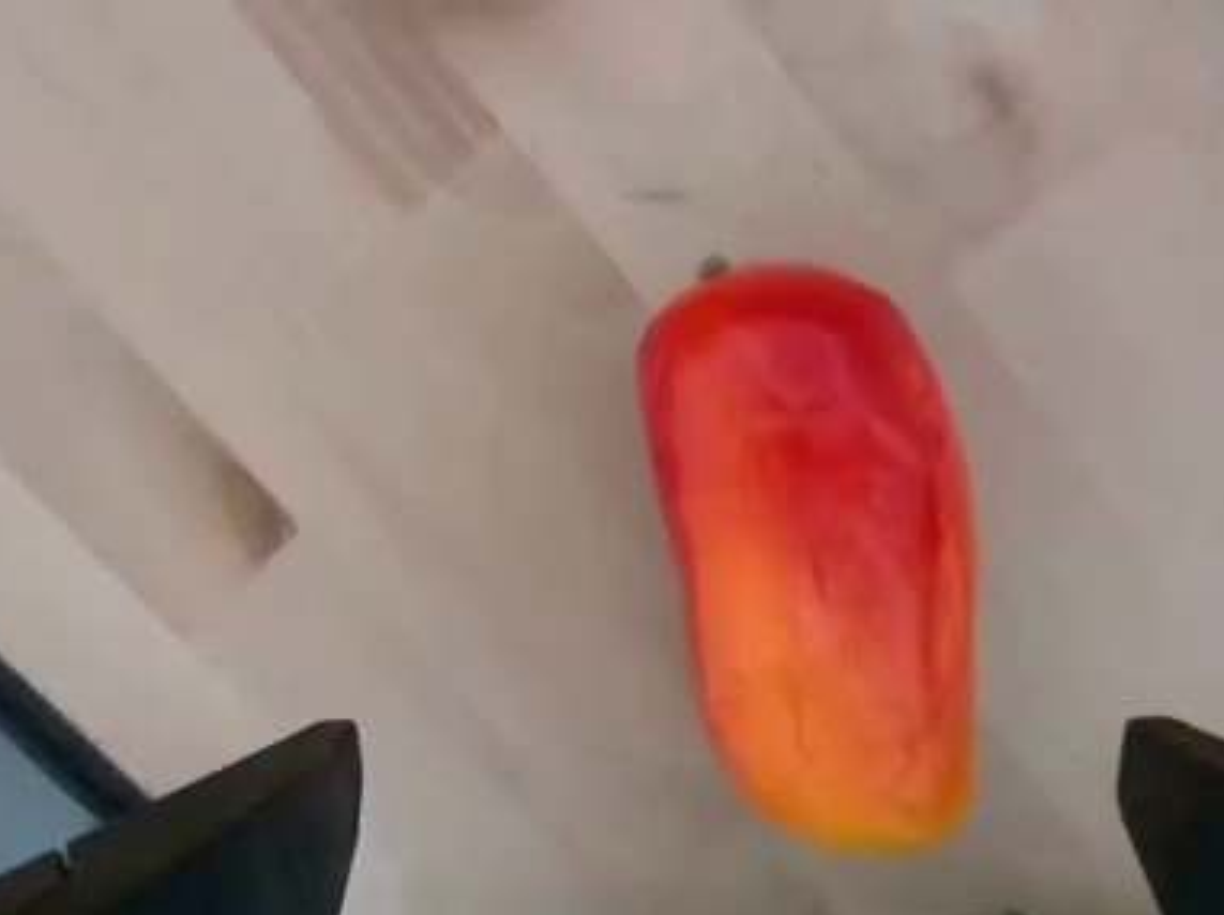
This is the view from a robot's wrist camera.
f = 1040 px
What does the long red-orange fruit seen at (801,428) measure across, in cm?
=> 4.9 cm
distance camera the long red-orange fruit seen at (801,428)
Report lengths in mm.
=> 166 mm
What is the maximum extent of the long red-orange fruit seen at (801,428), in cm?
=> 10.9 cm
